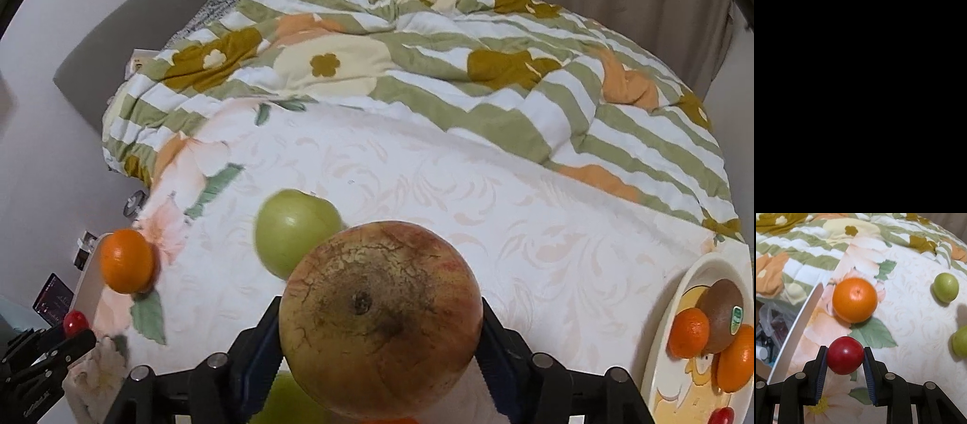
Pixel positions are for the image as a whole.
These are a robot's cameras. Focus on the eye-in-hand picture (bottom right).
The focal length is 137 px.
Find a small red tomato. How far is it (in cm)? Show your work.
Location: (845, 358)
Edges: (830, 369), (858, 341)
Span in pixels = sqrt((858 - 830)^2 + (369 - 341)^2) = 40 px
Actual span: about 3.2 cm
Depth = focal length * actual span / span in pixels = 137 * 3.2 / 40 = 11.0 cm
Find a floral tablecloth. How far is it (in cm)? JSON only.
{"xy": [913, 348], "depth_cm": 17.7}
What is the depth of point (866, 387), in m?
0.153
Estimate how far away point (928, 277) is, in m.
0.242
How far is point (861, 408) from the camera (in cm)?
14.0
